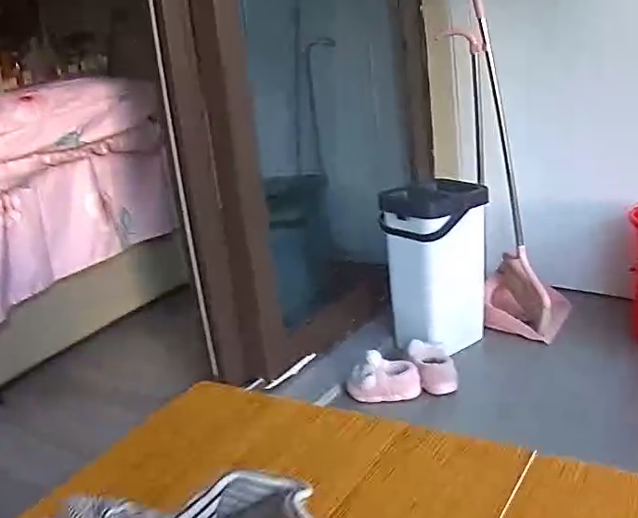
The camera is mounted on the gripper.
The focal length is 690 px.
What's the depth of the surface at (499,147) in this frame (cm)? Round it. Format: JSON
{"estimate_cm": 177}

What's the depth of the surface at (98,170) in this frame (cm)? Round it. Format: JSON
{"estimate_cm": 186}

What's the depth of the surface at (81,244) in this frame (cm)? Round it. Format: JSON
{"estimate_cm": 181}

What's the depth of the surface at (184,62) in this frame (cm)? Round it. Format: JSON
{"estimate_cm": 134}

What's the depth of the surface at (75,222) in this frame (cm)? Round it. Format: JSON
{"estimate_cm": 181}

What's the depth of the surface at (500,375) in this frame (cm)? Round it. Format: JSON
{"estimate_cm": 130}

